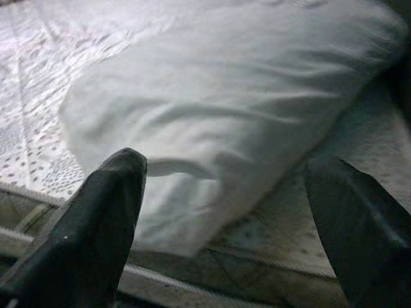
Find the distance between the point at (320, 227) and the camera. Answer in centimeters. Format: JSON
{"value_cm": 9.2}

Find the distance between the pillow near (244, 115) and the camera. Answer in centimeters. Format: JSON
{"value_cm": 23.9}

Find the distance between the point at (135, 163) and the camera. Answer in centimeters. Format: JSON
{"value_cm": 8.9}

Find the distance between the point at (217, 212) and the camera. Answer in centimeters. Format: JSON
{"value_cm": 21.1}

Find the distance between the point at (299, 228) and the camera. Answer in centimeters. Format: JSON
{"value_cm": 29.8}

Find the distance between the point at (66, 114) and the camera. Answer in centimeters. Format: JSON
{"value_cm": 38.5}

